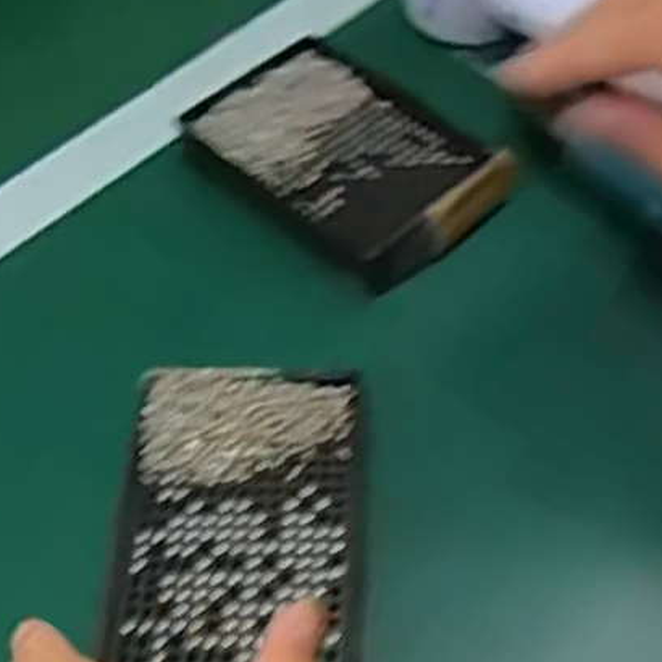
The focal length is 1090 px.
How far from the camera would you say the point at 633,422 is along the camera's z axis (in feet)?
1.57

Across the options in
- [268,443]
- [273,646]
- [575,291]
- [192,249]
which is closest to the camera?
[273,646]

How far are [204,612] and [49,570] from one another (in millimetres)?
210

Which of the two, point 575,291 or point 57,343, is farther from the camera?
point 57,343

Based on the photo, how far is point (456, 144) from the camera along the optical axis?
52.0cm

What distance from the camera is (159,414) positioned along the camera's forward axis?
0.43m

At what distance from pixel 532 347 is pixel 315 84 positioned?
174mm

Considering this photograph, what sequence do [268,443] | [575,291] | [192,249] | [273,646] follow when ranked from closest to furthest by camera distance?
1. [273,646]
2. [268,443]
3. [575,291]
4. [192,249]

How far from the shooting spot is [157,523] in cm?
40.8

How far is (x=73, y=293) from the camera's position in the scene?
0.56 m

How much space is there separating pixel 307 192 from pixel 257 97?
0.07 metres

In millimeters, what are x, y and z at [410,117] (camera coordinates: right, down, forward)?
(39, -102, 533)

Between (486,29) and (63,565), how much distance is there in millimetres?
350

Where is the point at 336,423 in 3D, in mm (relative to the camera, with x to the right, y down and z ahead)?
(2, 36, 426)

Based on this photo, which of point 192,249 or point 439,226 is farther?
point 192,249

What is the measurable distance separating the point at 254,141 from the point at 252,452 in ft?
0.58

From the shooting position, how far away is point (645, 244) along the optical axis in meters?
0.44

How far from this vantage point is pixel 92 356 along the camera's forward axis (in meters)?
0.56

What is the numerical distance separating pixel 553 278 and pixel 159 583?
8.23 inches

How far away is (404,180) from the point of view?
1.690 feet

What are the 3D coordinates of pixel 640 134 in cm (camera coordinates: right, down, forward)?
(9.9, -6.3, 34.6)

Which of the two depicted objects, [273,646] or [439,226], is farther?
[439,226]

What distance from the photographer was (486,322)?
48.8 cm
